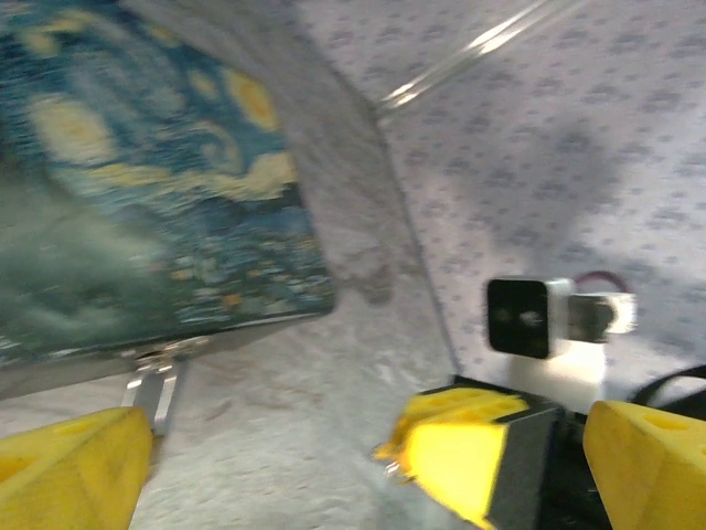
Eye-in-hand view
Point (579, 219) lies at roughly 69.9 centimetres from the camera.
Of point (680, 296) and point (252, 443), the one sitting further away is point (680, 296).
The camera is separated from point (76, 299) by 14.8 centimetres.
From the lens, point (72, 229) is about 15.6 centimetres away.
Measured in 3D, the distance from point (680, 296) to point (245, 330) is 65.6 centimetres.
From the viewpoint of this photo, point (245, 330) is 21.7 centimetres away.
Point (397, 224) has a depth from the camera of 70.9 centimetres.
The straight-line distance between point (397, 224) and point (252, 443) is 47.5 centimetres.
